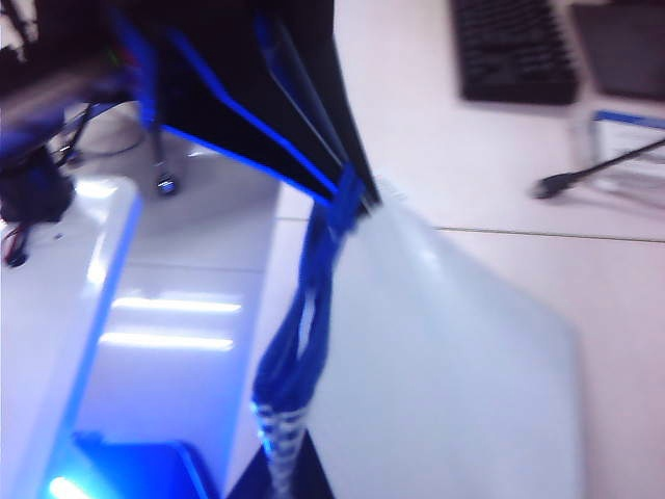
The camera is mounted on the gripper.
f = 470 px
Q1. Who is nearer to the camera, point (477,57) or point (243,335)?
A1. point (477,57)

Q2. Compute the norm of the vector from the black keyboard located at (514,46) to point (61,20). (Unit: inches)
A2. around 22.3 inches

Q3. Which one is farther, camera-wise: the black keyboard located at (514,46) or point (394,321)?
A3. the black keyboard located at (514,46)

